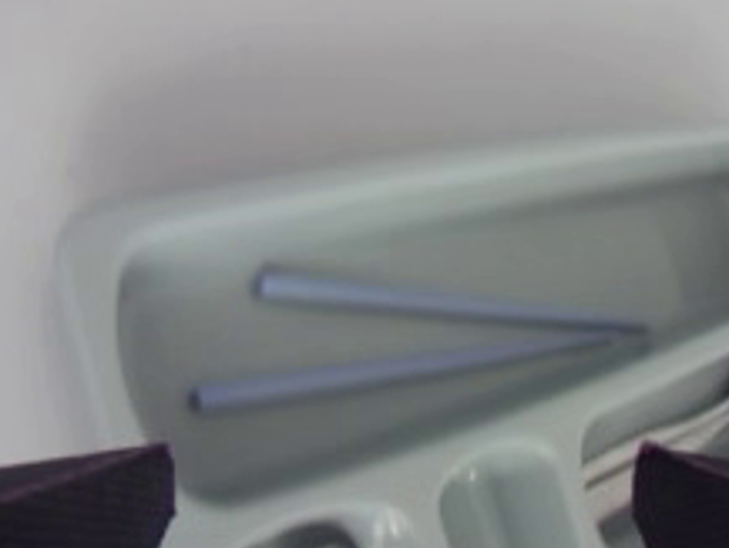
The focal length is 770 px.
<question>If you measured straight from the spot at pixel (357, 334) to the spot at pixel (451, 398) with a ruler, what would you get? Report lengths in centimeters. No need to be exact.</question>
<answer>Around 4 centimeters</answer>
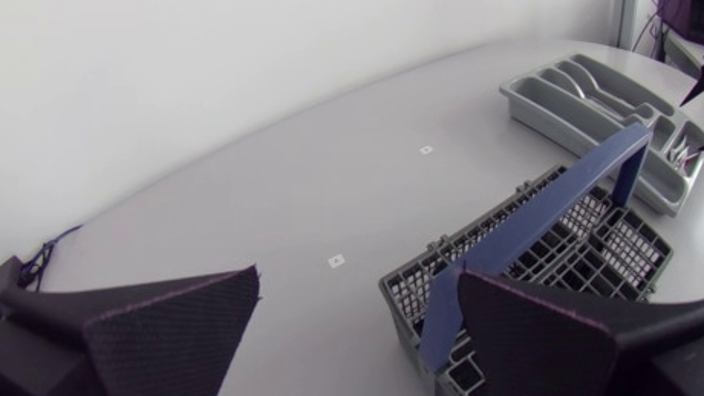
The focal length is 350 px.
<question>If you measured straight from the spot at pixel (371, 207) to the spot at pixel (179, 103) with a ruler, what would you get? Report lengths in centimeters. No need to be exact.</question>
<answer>Around 42 centimeters</answer>
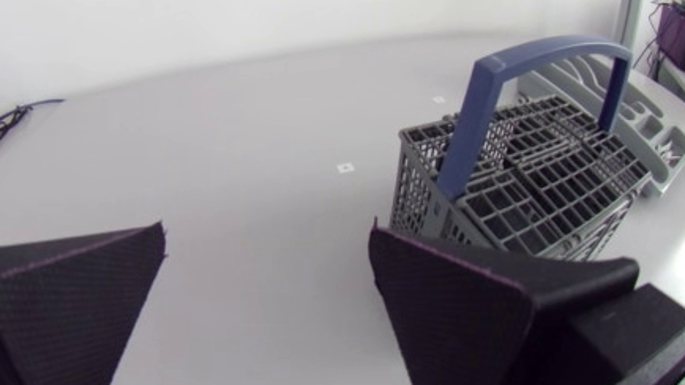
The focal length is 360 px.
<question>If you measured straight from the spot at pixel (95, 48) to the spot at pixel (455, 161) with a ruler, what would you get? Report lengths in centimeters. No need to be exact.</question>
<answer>Around 68 centimeters</answer>
